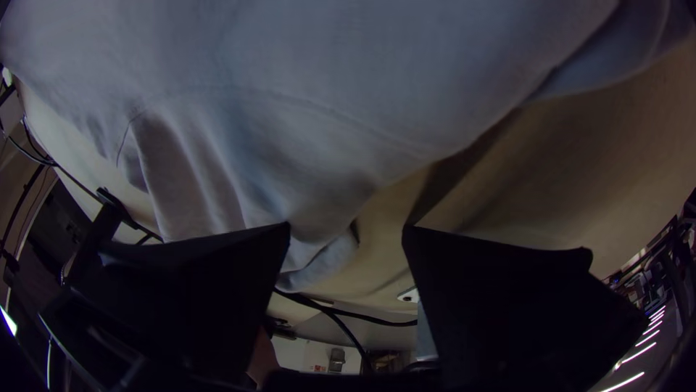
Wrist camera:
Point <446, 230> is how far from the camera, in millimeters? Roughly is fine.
109 mm
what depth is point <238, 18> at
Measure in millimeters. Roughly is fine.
55 mm
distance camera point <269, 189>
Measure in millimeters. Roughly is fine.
101 mm
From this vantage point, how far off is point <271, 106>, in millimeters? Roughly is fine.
73 mm
